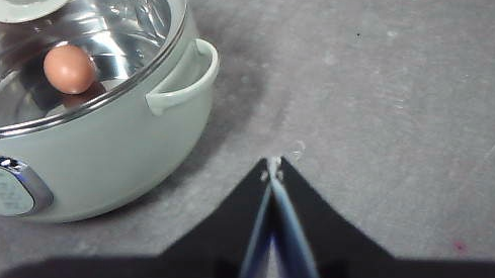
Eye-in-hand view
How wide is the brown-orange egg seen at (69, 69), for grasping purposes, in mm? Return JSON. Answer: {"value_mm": 48}
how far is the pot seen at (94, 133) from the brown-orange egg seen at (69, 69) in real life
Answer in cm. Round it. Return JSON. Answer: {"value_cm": 12}
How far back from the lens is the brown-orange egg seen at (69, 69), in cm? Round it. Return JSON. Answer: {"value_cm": 42}
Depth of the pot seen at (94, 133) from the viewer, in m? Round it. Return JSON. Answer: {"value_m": 0.33}
